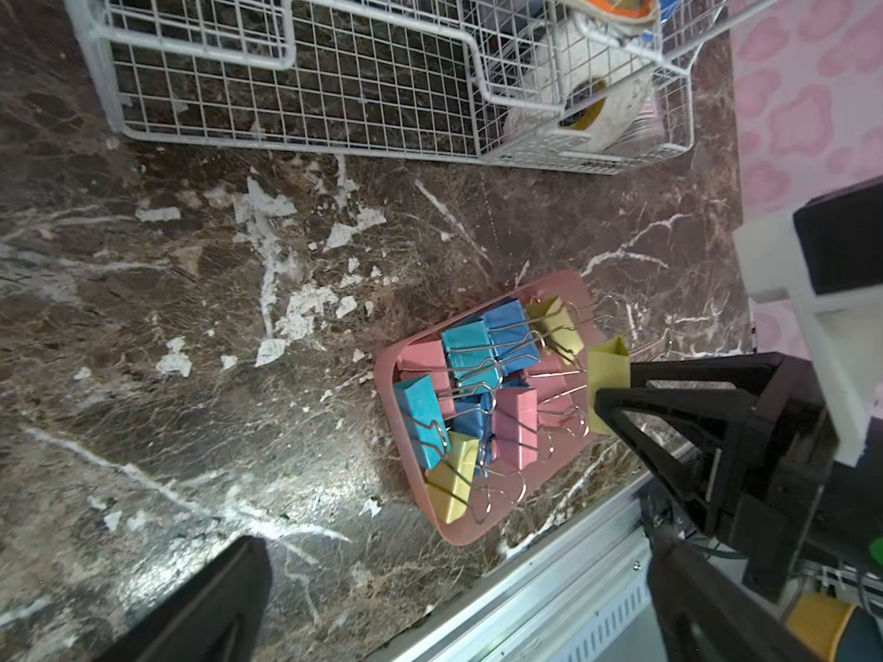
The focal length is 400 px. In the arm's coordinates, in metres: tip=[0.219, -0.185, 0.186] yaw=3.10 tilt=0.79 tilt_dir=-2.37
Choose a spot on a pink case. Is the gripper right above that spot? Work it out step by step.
Pink case: pixel (565, 284)
Spot straight below the gripper: (293, 440)
Offset right in the image ≈ 0.223 m
Offset up in the image ≈ 0.106 m
Image right, in the arm's axes = (cos(yaw), sin(yaw)) = (cos(3.10), sin(3.10)) = (-0.999, 0.042)
Image up, in the arm's axes = (-sin(yaw), cos(yaw)) = (-0.042, -0.999)
Move = offset right * image right + offset up * image up = 0.223 * (-0.999, 0.042) + 0.106 * (-0.042, -0.999) = (-0.227, -0.097) m
Target = tip + move = (0.219, -0.185) + (-0.227, -0.097) = (-0.008, -0.282) m
Length of the move = sqrt((-0.227)^2 + (-0.097)^2) = 0.247 m
Lined up (within 0.02 m)? 0.247 >= 0.02, so no
